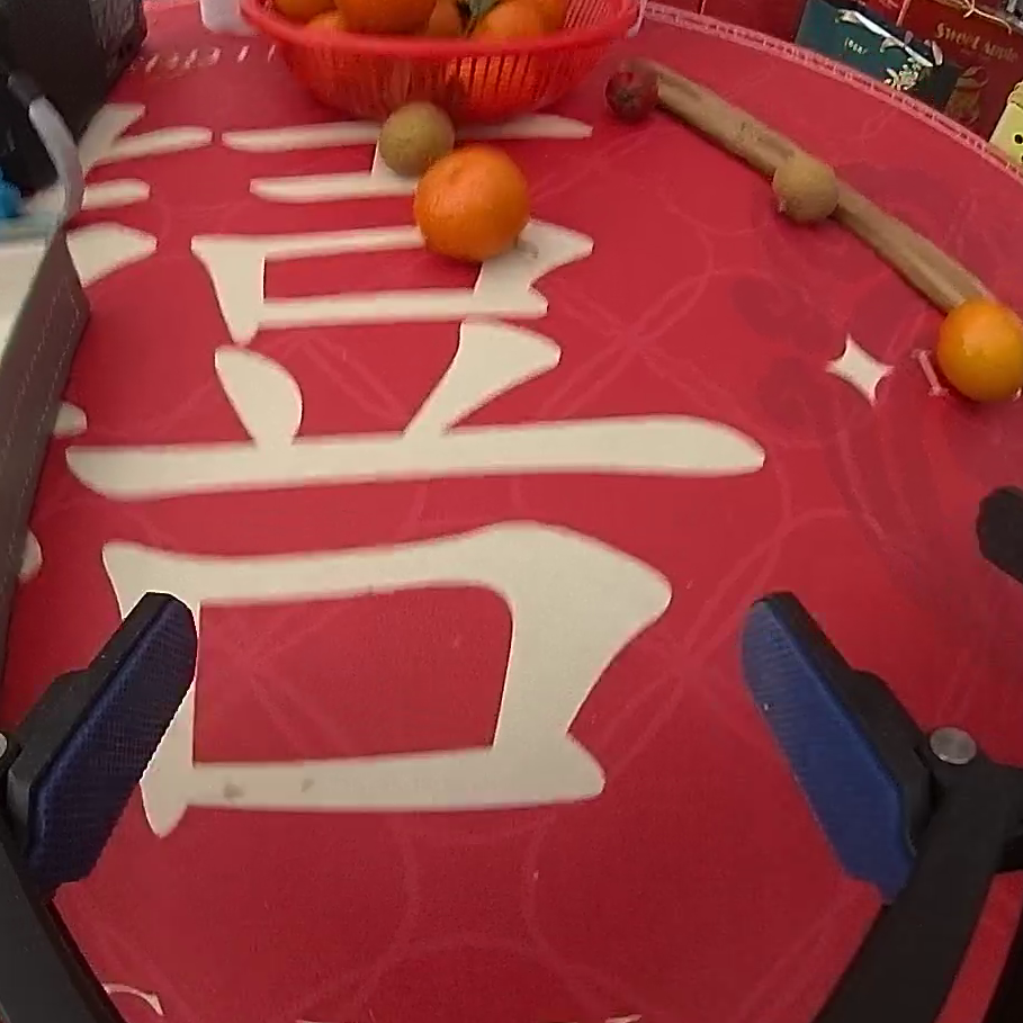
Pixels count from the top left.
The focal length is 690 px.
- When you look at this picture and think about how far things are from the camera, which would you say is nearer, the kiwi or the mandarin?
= mandarin
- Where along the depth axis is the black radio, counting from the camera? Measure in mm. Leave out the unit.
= 214
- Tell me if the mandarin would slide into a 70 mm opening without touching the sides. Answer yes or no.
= yes
